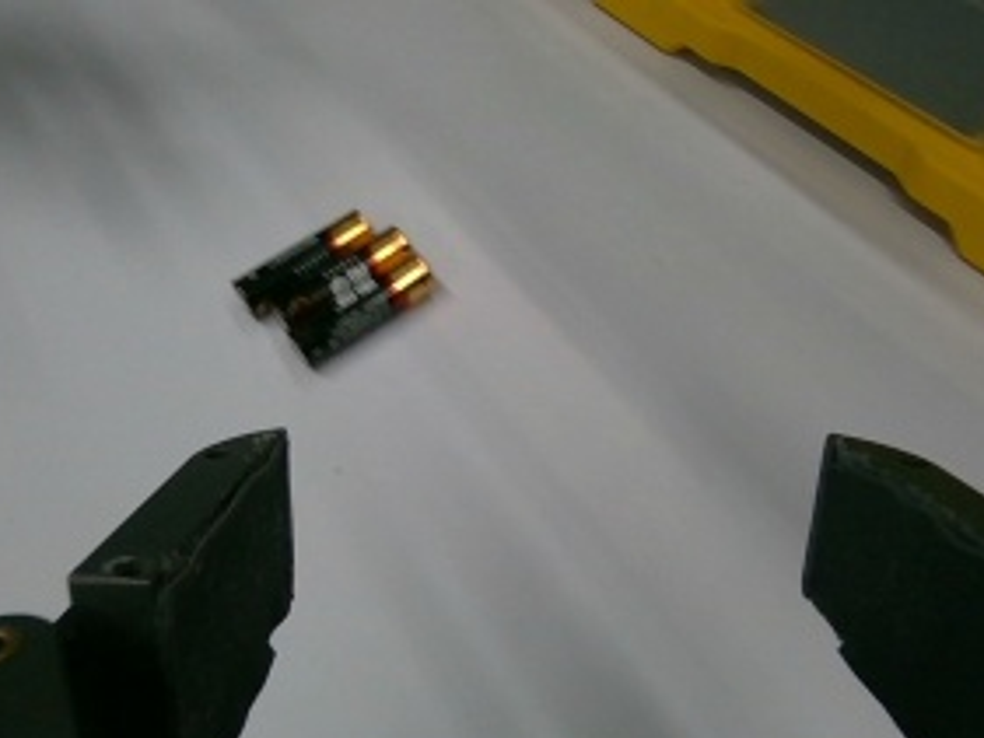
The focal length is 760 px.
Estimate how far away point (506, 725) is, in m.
0.185
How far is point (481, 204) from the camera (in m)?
0.278
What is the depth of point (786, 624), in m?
0.191
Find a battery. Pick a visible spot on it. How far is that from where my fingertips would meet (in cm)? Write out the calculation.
Where the fingertips would meet: at (535, 464), depth ~ 11.2 cm
Battery: at (267, 288), depth ~ 24.7 cm
Forward = object depth - fingertip depth = 24.7 - 11.2 = 13.5 cm
Right of the fingertips ~ -7.6 cm
Down from the fingertips ~ -4.9 cm
Total distance = sqrt(forward**2 + right**2 + down**2) = sqrt(13.5**2 + (-7.6)**2 + (-4.9)**2) = 16.2 cm
